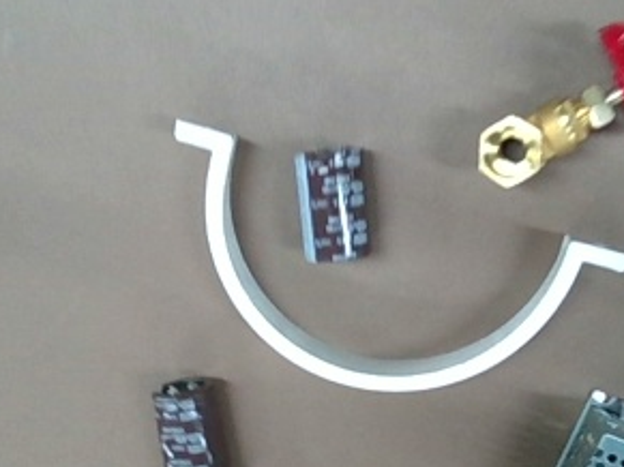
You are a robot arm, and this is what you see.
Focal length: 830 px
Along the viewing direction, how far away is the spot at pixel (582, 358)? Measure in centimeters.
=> 37.0
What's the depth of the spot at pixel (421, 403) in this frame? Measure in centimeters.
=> 38.4
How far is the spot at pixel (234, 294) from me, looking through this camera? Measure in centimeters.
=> 36.8
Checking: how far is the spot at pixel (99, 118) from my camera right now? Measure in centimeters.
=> 38.7
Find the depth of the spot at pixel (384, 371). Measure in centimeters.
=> 37.0
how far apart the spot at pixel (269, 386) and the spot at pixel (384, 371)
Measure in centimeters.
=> 6.0
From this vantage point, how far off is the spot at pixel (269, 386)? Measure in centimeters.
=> 39.5
